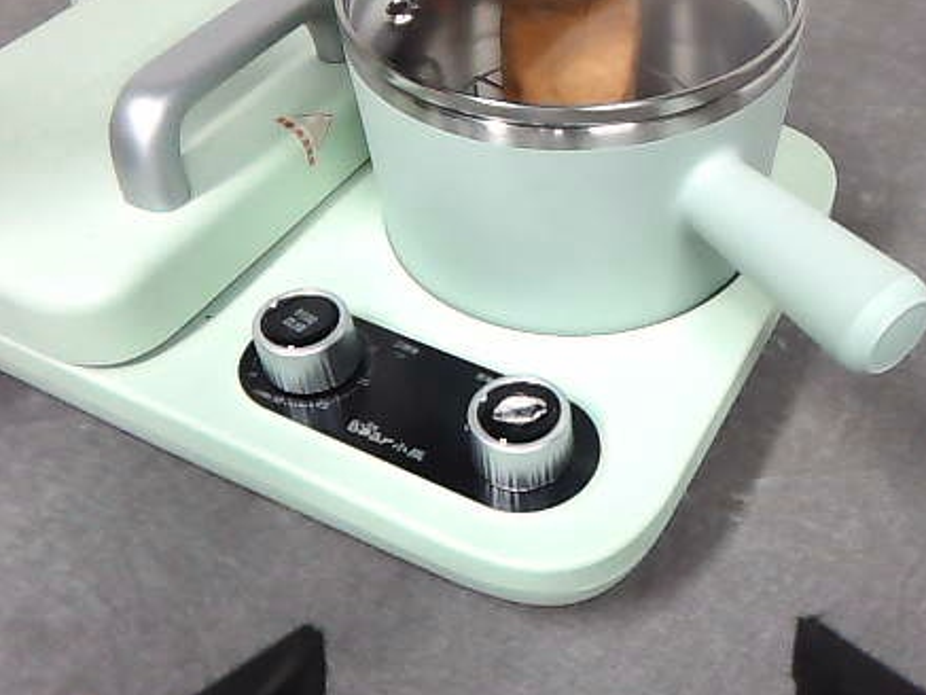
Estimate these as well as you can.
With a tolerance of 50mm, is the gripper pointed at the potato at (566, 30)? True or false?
False
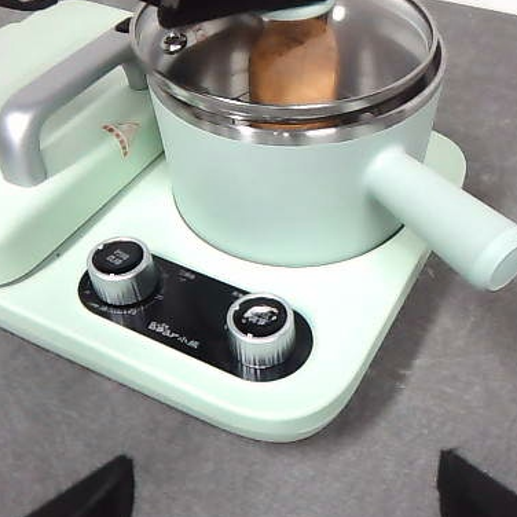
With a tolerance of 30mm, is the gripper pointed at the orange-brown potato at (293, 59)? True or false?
False
